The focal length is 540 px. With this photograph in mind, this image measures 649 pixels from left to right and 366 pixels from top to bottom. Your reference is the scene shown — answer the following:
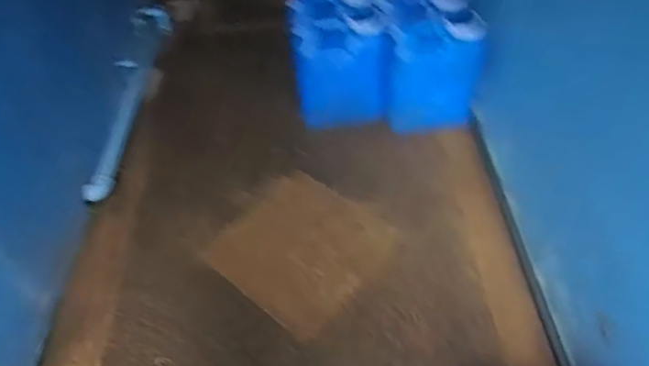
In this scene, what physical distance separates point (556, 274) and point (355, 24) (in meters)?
1.041

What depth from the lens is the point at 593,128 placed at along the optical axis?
140.3 cm

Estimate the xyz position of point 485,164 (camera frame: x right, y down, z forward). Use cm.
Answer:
(58.4, -6.5, 194.9)

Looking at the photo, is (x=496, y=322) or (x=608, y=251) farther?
(x=496, y=322)

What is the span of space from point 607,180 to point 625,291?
0.936ft

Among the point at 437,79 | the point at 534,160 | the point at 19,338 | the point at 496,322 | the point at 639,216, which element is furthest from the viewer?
the point at 437,79

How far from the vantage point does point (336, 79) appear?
1.918m

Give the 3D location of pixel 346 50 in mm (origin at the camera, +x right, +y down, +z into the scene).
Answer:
(78, -453, 1869)

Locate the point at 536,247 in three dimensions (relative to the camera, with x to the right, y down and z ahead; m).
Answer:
(0.630, 0.191, 1.580)

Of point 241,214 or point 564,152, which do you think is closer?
point 564,152

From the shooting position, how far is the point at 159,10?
8.676ft

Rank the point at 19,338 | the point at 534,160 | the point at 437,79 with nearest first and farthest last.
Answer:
1. the point at 19,338
2. the point at 534,160
3. the point at 437,79

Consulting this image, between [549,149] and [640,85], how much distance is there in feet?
1.055

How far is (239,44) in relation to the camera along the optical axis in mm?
1759

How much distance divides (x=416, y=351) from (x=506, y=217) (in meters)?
0.582

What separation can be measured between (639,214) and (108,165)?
5.598 feet

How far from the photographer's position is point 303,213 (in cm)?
174.7

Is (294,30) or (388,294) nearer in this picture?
(388,294)

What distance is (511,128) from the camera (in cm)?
174.0

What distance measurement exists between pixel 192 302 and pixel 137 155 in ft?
1.812

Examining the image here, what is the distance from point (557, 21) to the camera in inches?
61.52

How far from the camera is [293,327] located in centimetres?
152.3

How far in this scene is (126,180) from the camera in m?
1.790
